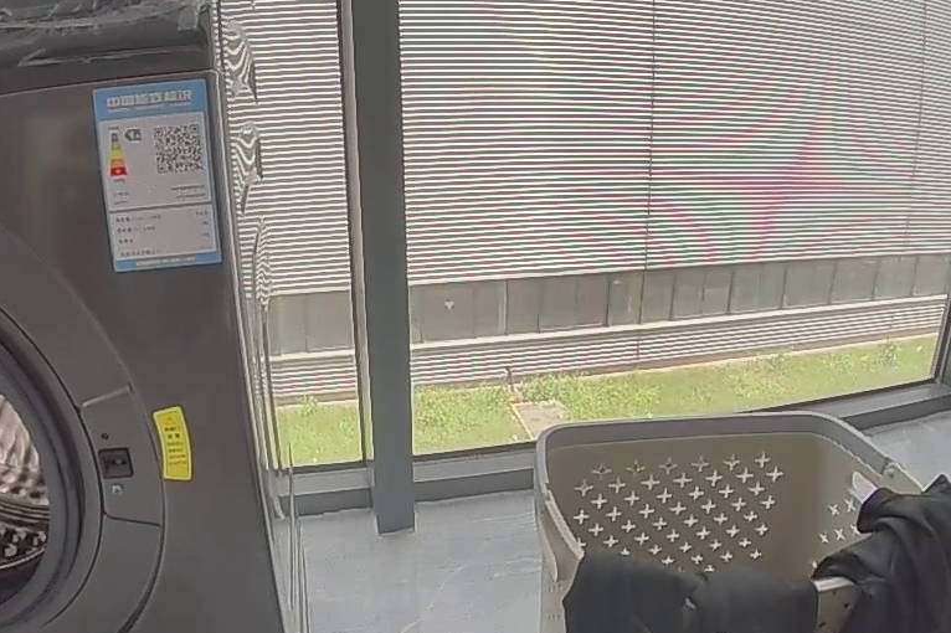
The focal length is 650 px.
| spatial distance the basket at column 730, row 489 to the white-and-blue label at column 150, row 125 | 28.0 in |
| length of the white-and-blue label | 4.3 in |
